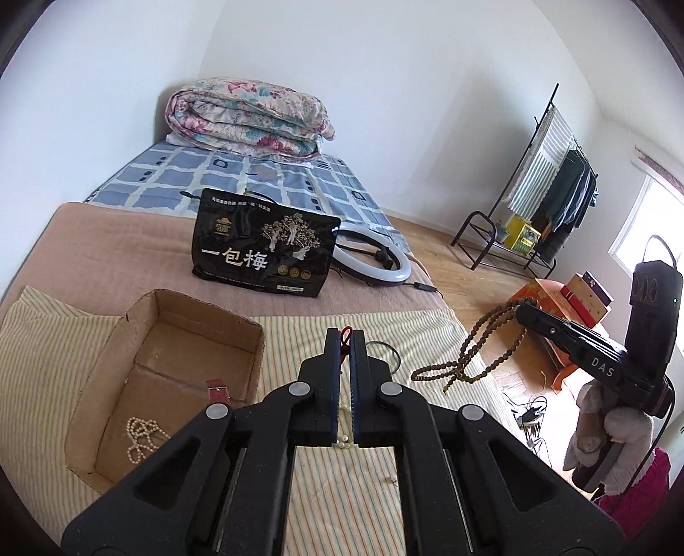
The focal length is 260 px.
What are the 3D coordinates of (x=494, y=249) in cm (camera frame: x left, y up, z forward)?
(-151.0, 20.4, 231.6)

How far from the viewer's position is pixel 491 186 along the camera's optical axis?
2.02 metres

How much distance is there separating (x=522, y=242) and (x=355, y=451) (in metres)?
2.31

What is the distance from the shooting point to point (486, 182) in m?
1.98

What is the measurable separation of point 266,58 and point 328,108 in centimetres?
50.2

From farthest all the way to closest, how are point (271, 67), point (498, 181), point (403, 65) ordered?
point (498, 181), point (403, 65), point (271, 67)

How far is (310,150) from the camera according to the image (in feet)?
3.57

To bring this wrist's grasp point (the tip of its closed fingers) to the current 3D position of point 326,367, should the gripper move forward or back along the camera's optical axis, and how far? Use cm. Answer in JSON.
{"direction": "back", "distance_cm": 4.0}

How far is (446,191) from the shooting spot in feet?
6.48

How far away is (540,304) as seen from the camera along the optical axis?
53.03 inches

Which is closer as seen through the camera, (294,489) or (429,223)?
(294,489)

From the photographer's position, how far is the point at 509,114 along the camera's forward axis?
5.162ft

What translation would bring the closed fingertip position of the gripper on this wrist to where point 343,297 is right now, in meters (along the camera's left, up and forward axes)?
(-0.001, -0.020, 0.384)

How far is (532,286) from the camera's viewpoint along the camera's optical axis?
4.634ft

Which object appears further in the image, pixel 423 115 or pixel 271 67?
pixel 423 115

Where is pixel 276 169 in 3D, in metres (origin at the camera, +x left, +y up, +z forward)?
(0.270, 0.411, 1.002)

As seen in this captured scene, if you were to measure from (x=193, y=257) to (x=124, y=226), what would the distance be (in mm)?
217

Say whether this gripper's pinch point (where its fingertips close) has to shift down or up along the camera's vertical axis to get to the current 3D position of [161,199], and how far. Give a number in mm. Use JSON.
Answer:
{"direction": "up", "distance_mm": 213}

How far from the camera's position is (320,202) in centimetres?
89.1

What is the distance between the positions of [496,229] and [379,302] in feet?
5.84

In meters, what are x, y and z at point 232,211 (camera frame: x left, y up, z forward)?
(0.172, 0.091, 0.380)

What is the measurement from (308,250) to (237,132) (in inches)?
32.14

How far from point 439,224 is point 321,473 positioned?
2220 millimetres

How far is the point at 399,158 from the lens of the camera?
67.27 inches

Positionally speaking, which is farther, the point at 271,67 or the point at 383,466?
the point at 271,67

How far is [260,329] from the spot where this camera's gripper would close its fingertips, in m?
0.20

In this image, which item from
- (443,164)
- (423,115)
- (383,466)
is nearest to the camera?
(383,466)
